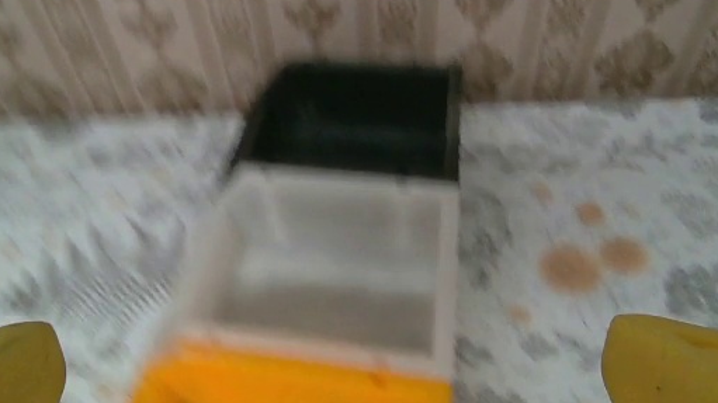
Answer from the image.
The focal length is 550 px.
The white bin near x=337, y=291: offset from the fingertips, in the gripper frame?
0.8 centimetres to the right / 19.0 centimetres down / 23.3 centimetres forward
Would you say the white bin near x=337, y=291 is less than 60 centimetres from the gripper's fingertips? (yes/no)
yes
